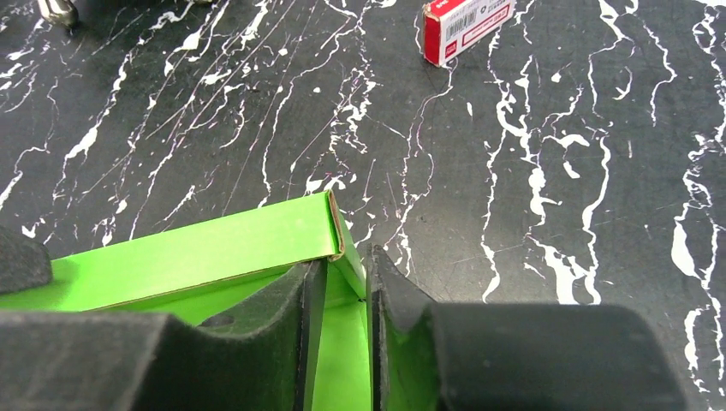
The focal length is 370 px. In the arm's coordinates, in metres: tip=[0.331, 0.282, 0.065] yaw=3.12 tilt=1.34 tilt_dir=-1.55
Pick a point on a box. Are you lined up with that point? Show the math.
Box: at (460, 20)
Where the gripper would land if lowered vertically: (344, 253)
Error right in the image ≈ 0.067 m
Error up in the image ≈ 0.153 m
Image right, in the arm's axes = (cos(yaw), sin(yaw)) = (cos(3.12), sin(3.12)) = (-1.000, 0.022)
Image up, in the arm's axes = (-sin(yaw), cos(yaw)) = (-0.022, -1.000)
Move = error right × image right + error up × image up = 0.067 × (-1.000, 0.022) + 0.153 × (-0.022, -1.000) = (-0.070, -0.152) m
Target = tip + move = (0.331, 0.282) + (-0.070, -0.152) = (0.261, 0.130) m
Length of the move = √((-0.070)² + (-0.152)²) = 0.167 m
Lined up (within 0.02 m)? 0.167 ≥ 0.02, so no
